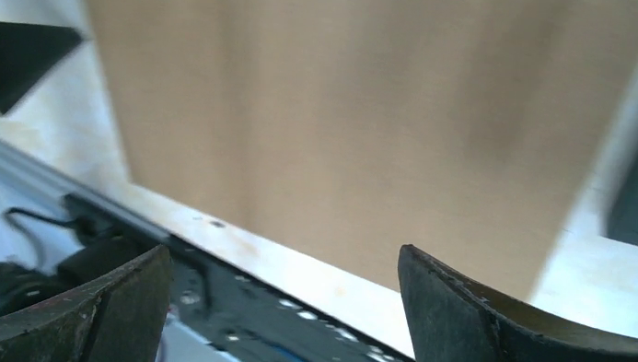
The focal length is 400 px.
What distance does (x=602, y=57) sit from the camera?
0.145 meters

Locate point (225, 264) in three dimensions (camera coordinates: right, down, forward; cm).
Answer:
(-7.9, 7.0, 32.7)

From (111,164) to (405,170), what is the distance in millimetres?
264

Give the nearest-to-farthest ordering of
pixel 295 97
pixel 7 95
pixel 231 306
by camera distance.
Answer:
pixel 295 97 < pixel 7 95 < pixel 231 306

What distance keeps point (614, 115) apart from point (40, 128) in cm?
44.3

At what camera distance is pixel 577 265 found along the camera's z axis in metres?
0.183

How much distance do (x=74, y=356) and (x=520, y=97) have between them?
170 mm

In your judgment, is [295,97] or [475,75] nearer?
[475,75]

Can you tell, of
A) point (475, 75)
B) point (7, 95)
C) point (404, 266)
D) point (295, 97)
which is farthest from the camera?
point (7, 95)

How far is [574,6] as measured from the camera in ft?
0.469

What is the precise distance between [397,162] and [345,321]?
5.35 inches

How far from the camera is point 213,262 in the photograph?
32.9 cm

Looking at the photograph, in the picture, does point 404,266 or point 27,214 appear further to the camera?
point 27,214

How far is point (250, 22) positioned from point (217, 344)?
310mm

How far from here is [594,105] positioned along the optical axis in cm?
15.3

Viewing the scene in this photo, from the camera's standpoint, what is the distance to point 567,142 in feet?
0.532

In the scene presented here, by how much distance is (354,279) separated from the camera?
0.844 ft

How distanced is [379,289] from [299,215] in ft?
0.226

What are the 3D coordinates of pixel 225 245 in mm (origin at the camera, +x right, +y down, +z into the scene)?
(-75, 51, 312)

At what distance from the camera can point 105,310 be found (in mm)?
89

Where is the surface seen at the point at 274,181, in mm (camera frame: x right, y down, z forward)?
(-28, 0, 251)

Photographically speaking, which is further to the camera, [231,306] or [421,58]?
[231,306]

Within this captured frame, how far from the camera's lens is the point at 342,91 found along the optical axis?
201mm
